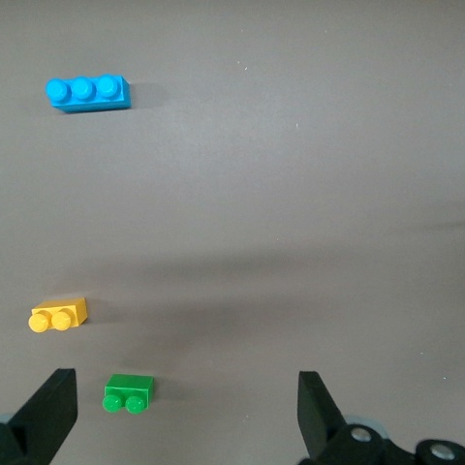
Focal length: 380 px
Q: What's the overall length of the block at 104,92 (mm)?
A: Around 99 mm
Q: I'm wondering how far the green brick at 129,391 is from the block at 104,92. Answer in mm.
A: Around 402 mm
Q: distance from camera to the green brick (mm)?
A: Around 526 mm
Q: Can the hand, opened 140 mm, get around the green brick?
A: Yes
